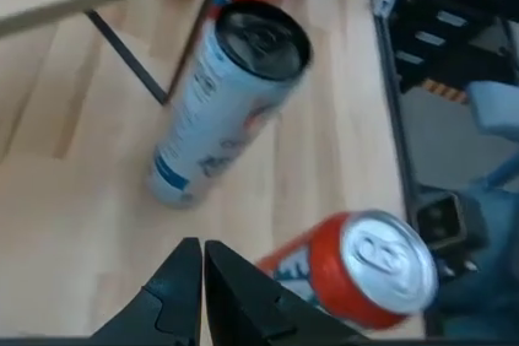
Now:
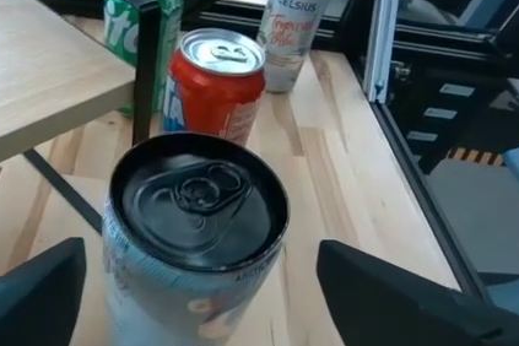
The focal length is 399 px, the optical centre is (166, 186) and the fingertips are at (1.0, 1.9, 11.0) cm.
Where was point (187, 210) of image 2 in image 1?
[255, 46]
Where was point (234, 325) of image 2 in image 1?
[261, 126]
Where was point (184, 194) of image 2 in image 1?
[255, 36]
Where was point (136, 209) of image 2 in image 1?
[227, 40]
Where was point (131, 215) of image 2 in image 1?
[224, 43]
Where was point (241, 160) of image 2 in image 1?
[287, 24]
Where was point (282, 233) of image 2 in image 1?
[306, 70]
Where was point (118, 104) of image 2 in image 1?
out of view
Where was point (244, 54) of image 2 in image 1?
out of view
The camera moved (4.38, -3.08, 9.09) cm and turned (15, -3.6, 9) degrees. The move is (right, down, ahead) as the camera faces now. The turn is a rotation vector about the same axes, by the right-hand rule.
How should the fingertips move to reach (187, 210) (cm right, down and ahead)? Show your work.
In image 1: (255, 46)
Lens distortion: small
Corrected for the turn = (255, 46) rotated by (-15, 3.6, -9) degrees = (262, 141)
Shift in x = 262 - 187 = 75 px
Pixels from centre = 262 - 166 = 96 px
Depth = (focal length × move right - pixels from centre × move ahead) / shift = (399 × 4.38 - 96 × 9.09) / 75 = (1747.62 - 872.64) / 75 = 874.98 / 75 = 11.7 cm
Right of the camera = (x - centre x) × depth / focal length = (187 - 166) × 11.7 / 399 = 0.6 cm
Down from the camera = (y - centre y) × depth / focal length = (210 - 186) × 11.7 / 399 = 0.7 cm
From the fingertips = (right, down, depth) - fingertips = (0.6, 0.7, 11.7) - (1.0, 1.9, 11.0) = (-0.4, -1.2, 0.7) cm
Between the fingers? maybe
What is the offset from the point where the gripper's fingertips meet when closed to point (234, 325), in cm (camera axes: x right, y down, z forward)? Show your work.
In image 1: (261, 126)
Lens distortion: small
Corrected for the turn = (261, 126) rotated by (-15, 3.6, -9) degrees = (284, 214)
Shift in y = 214 - 325 = -111 px
Pixels from centre = 214 - 186 = 28 px
Depth = (focal length × move down - pixels from centre × move ahead) / shift = (399 × (-3.08) - 28 × 9.09) / (-111) = (-1228.92 - 254.52) / (-111) = -1483.44 / (-111) = 13.4 cm
Right of the camera = (x - centre x) × depth / focal length = (234 - 166) × 13.4 / 399 = 2.3 cm
Down from the camera = (y - centre y) × depth / focal length = (325 - 186) × 13.4 / 399 = 4.7 cm
From the fingertips = (right, down, depth) - fingertips = (2.3, 4.7, 13.4) - (1.0, 1.9, 11.0) = (1.3, 2.8, 2.4) cm
Between the fingers? no
